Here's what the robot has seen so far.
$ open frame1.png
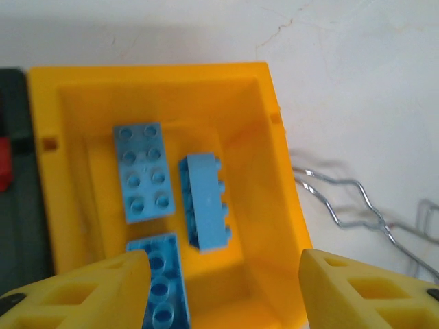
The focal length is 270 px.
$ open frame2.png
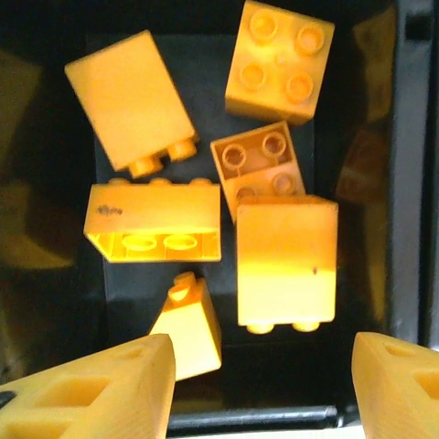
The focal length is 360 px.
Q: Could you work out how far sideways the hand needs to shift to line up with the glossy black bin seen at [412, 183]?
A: 3.8 cm right
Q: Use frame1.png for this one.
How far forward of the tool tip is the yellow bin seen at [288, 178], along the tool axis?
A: 6.2 cm
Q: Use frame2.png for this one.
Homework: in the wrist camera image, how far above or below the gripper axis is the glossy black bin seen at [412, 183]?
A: 4.0 cm up
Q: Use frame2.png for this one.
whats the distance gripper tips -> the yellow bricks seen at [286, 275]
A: 3.0 cm
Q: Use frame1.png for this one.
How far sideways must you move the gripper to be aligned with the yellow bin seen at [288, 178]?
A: 3.6 cm right
